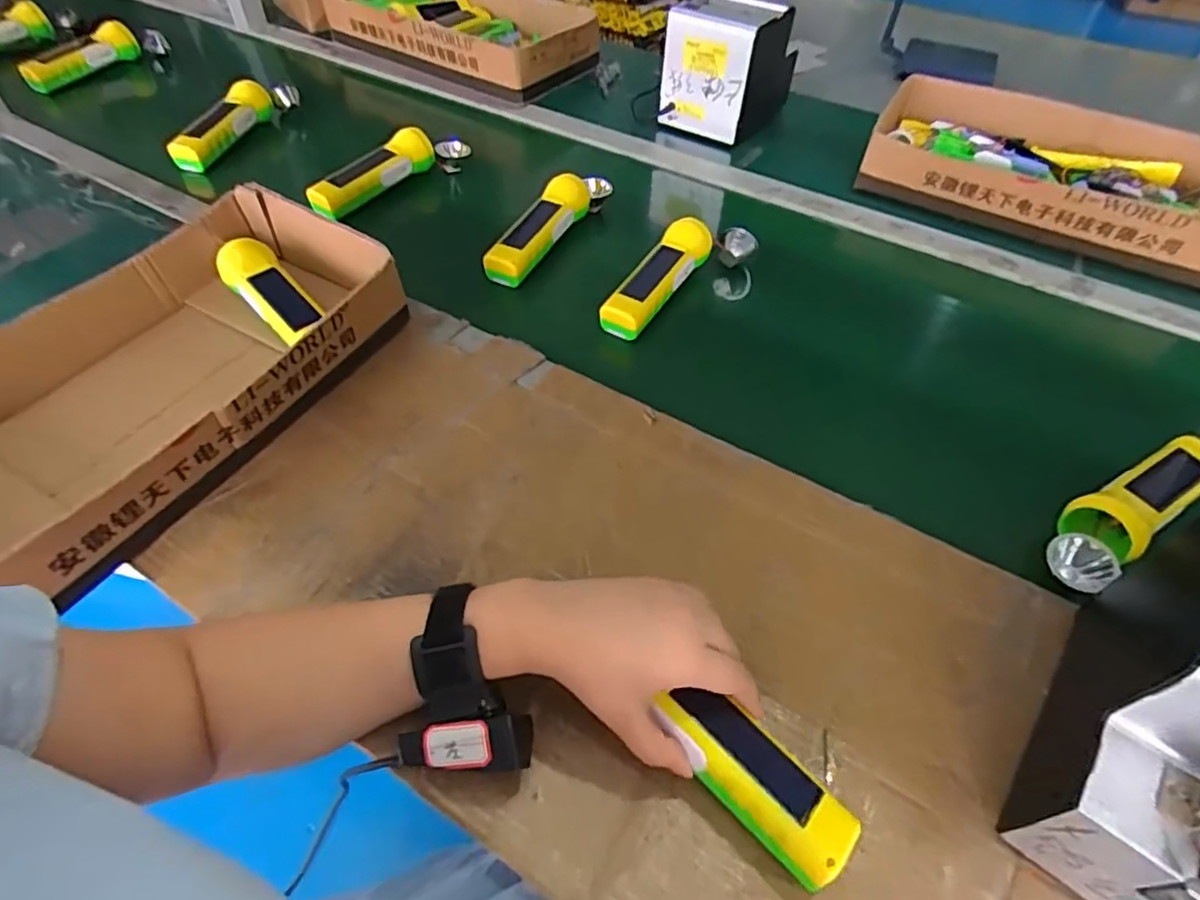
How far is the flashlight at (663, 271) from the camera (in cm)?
65.8
